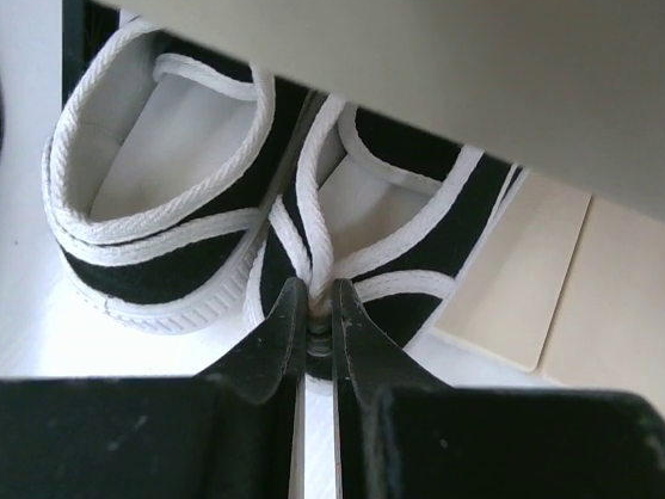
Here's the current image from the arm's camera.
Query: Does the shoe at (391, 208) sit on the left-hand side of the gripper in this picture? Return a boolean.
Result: false
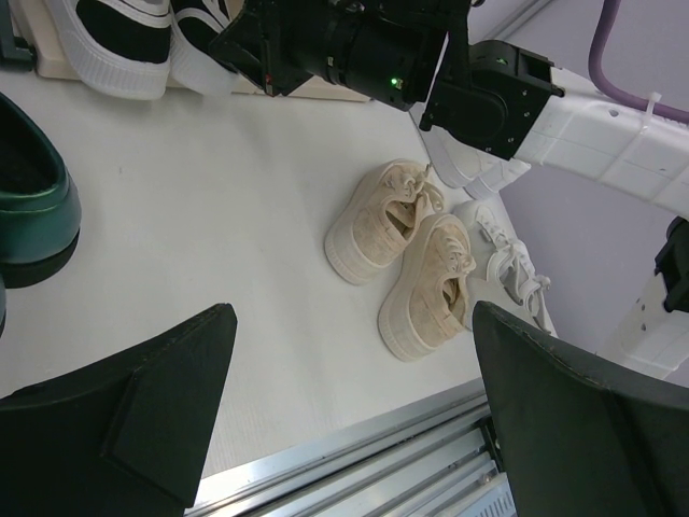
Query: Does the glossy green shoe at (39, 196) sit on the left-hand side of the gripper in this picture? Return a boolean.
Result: true
